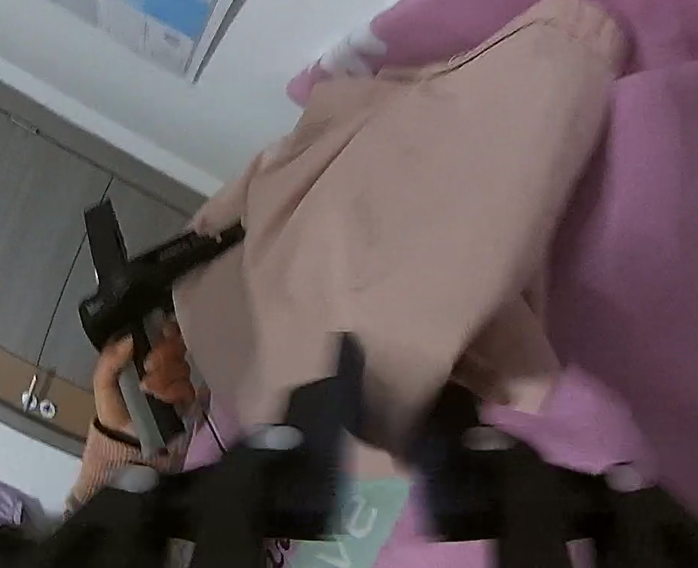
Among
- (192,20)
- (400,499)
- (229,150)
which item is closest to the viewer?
(400,499)

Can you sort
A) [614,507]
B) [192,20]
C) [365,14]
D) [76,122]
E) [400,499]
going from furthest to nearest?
[76,122] → [192,20] → [365,14] → [400,499] → [614,507]

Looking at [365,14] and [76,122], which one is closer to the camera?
[365,14]

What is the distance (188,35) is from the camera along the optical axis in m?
0.450

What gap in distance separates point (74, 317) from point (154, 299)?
1126 millimetres

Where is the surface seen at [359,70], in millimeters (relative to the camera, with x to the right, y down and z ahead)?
(7, -170, 349)

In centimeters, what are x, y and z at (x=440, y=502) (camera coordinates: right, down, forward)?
(1.5, 3.8, 7.4)

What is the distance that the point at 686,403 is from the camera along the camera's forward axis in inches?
3.73

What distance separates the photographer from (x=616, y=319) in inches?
4.84

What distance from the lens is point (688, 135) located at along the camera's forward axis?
11.4cm

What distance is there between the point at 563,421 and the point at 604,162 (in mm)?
90

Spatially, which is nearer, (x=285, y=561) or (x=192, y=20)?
(x=285, y=561)

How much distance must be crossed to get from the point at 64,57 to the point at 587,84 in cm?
98.3

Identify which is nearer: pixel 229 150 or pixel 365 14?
pixel 365 14

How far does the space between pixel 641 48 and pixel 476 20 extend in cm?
9.8

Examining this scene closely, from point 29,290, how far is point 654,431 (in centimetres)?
150.6

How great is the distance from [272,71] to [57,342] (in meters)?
1.197

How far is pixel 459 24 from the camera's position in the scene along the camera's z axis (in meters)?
0.239

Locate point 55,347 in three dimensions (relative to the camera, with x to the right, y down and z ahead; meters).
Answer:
(-0.901, 0.218, 1.233)

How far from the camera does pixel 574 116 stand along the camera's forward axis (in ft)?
0.461

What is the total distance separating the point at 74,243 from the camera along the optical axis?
1.233m

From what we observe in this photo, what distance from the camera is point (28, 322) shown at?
1.188 metres

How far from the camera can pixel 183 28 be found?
1.433ft
